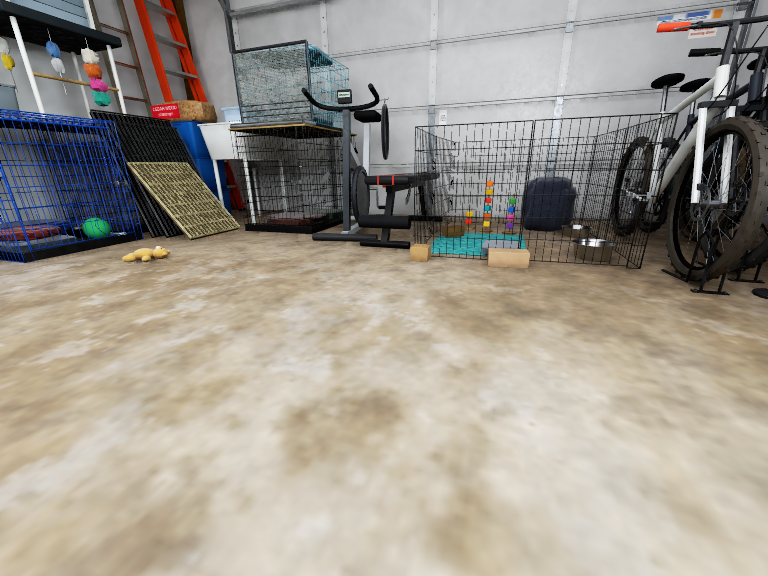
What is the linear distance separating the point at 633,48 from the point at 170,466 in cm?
388.1

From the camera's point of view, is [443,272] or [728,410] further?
[443,272]

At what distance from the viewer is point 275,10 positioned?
3.520 m

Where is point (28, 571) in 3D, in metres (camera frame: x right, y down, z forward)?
(-0.477, 0.380, 0.456)

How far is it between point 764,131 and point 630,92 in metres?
2.064

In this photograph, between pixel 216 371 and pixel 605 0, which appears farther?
pixel 605 0

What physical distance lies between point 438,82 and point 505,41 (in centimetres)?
63.7

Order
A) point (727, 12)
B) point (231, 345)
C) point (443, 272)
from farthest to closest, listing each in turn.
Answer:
point (727, 12) → point (443, 272) → point (231, 345)

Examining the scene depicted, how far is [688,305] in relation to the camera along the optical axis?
1.265 m

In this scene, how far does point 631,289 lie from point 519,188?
2125 mm

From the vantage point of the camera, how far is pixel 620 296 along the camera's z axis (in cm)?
136.2

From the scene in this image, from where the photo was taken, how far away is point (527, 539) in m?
0.484

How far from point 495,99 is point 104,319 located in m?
3.350

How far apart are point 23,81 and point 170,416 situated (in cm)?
372.6

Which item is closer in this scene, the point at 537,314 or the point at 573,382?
the point at 573,382

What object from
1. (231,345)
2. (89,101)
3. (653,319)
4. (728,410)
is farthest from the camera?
(89,101)

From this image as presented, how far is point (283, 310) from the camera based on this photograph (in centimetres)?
128.4

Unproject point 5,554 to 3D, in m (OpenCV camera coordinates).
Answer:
(-0.531, 0.374, 0.477)

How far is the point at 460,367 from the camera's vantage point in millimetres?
900

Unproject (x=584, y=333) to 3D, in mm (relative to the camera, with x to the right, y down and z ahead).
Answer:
(631, 143, 1069)

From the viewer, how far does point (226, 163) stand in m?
4.173

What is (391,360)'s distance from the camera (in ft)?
3.080

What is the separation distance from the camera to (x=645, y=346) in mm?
988
